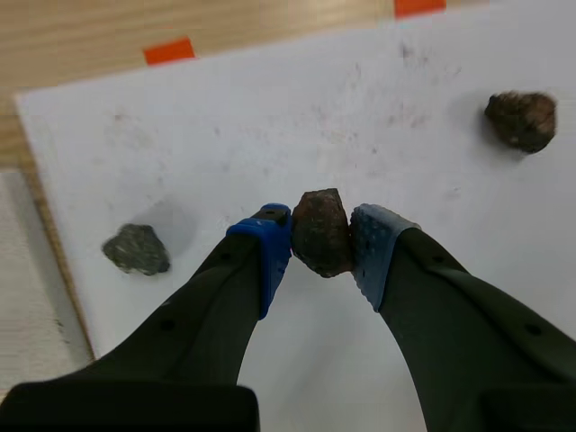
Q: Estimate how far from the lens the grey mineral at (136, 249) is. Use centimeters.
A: 14.2 cm
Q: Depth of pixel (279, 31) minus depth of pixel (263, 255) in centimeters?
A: 2.2 cm
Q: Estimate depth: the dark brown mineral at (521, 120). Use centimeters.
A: 13.0 cm
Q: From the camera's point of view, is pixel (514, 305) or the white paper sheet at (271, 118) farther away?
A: the white paper sheet at (271, 118)
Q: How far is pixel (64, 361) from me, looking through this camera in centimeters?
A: 16.0 cm
